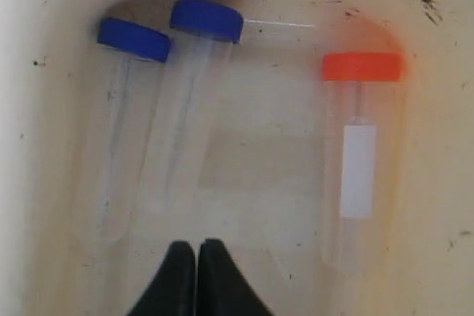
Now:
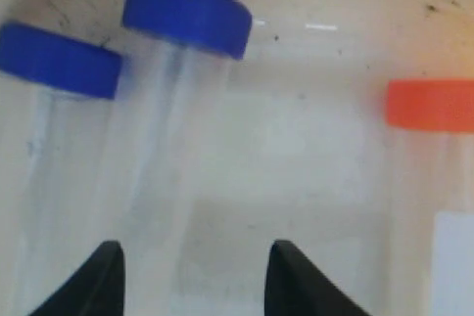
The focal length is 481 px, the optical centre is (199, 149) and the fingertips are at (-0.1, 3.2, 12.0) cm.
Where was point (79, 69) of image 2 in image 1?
[148, 43]
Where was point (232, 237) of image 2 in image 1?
[232, 151]
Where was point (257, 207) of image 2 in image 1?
[247, 133]
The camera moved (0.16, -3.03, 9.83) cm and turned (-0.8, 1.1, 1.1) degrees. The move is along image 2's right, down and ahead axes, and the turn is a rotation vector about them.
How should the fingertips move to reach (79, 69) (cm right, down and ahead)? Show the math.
In image 1: (148, 43)
Lens distortion: small
Corrected for the turn = (148, 43) rotated by (0.8, -1.1, -1.1) degrees = (136, 37)
Parallax in x = 136 − 79 = 57 px
Pixels from centre = 136 − 199 = -63 px
Depth = (focal length × move right − pixels from centre × move ahead) / parallax = (481 × 0.16 − (-63) × 9.83) / 57 = (76.96 − (-619.29)) / 57 = 696.25 / 57 = 12.2 cm
Right of the camera = (x − centre x) × depth / focal length = (79 − 199) × 12.2 / 481 = -3.0 cm
Down from the camera = (y − centre y) × depth / focal length = (69 − 149) × 12.2 / 481 = -2.0 cm
Offset = (right, down, depth) − fingertips = (-3.0, -2.0, 12.2) − (-0.1, 3.2, 12.0) = (-2.9, -5.2, 0.2) cm
Between the fingers? no
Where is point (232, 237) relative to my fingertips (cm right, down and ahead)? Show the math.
In image 1: (232, 151)
Lens distortion: small
Corrected for the turn = (232, 151) rotated by (0.8, -1.1, -1.1) degrees = (223, 144)
Parallax in y = 144 − 237 = -93 px
Pixels from centre = 144 − 149 = -5 px
Depth = (focal length × move down − pixels from centre × move ahead) / parallax = (481 × (-3.03) − (-5) × 9.83) / (-93) = (-1457.43 − (-49.15)) / (-93) = -1408.28 / (-93) = 15.1 cm
Right of the camera = (x − centre x) × depth / focal length = (232 − 199) × 15.1 / 481 = 1.0 cm
Down from the camera = (y − centre y) × depth / focal length = (237 − 149) × 15.1 / 481 = 2.8 cm
Offset = (right, down, depth) − fingertips = (1.0, 2.8, 15.1) − (-0.1, 3.2, 12.0) = (1.1, -0.4, 3.1) cm
Between the fingers? no
